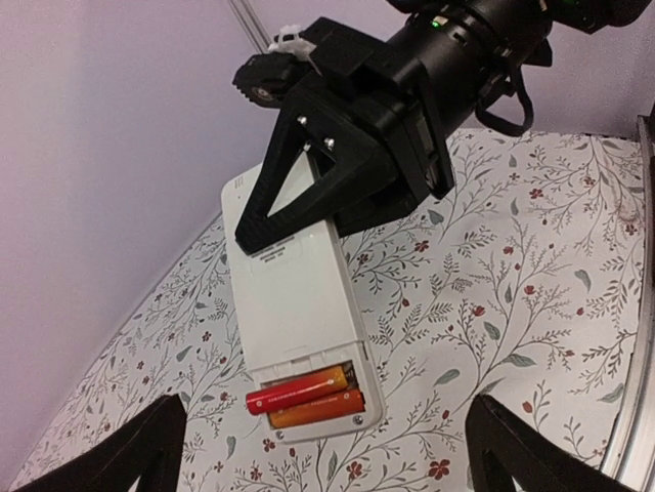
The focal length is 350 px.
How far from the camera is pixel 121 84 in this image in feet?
1.75

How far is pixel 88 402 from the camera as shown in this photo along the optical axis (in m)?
0.47

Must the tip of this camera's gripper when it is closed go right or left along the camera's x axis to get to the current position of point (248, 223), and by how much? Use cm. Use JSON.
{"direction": "left", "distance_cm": 3.6}

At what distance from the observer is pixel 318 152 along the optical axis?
0.17 meters

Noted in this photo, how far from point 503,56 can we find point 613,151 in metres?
0.38

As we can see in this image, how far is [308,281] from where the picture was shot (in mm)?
146

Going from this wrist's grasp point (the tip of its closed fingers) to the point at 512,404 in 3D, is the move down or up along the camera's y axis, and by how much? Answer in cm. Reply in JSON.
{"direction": "down", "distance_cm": 8.2}

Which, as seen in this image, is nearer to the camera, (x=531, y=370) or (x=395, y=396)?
(x=531, y=370)

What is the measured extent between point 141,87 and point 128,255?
0.33 m

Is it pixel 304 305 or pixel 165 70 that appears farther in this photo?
pixel 165 70

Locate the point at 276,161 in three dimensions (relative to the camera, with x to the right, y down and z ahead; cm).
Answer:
(-2.2, -3.7, 16.1)

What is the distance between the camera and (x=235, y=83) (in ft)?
0.68

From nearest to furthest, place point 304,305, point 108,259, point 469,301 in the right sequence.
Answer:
1. point 304,305
2. point 469,301
3. point 108,259

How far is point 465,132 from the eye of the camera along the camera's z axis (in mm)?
529

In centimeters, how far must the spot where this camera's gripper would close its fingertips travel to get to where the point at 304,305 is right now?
5.8

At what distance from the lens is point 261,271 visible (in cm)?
15.7

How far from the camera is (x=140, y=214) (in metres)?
0.61

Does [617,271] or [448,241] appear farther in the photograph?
[448,241]

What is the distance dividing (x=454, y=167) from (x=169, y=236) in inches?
21.51

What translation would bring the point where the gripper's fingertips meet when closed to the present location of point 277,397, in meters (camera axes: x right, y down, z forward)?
(-0.019, 0.011, 0.039)

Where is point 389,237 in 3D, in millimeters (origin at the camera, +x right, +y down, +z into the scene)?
(83, -5, 441)

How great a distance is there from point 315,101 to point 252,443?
32.8 cm

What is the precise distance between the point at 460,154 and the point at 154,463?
1.734ft

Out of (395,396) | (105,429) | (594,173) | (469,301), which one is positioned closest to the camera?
(395,396)

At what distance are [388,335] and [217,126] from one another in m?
0.57

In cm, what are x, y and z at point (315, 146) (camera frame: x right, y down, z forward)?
(-0.4, -4.5, 16.4)

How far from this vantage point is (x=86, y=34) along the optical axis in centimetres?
46.0
